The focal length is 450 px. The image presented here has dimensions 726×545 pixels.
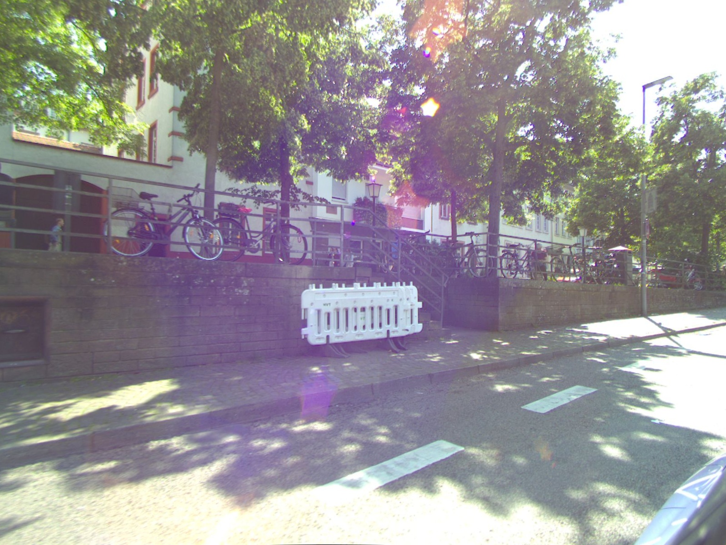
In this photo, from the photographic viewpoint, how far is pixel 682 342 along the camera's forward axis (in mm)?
9759

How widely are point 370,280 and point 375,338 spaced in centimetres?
100

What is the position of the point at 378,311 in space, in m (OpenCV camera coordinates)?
(0.25, 0.63, 7.61)

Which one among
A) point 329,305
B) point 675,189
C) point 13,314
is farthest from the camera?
point 675,189

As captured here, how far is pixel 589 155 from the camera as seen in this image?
13.8 meters

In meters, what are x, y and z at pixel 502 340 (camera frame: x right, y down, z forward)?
(2.63, 1.25, 8.84)

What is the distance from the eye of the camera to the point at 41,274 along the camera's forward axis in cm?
500

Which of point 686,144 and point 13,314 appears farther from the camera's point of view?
point 686,144

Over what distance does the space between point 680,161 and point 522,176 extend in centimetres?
1589

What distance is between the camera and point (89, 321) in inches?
209

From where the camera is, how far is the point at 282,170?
13.6 metres

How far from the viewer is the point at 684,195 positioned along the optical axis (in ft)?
66.7

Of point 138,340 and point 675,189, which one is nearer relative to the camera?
point 138,340

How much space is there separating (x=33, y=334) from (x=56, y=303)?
1.58 ft

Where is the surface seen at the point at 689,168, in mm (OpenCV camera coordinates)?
(13984, -4318, 20504)

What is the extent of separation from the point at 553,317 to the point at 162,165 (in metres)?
15.7

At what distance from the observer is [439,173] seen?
57.4ft

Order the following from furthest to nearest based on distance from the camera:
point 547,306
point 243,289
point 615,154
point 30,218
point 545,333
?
point 30,218, point 615,154, point 547,306, point 545,333, point 243,289

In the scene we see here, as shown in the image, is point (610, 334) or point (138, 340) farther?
point (610, 334)

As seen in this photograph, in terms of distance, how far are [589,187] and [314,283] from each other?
2615 cm

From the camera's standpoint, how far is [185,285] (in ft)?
19.8

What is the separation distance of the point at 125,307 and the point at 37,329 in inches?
38.8

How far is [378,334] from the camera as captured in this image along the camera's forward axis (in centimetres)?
755
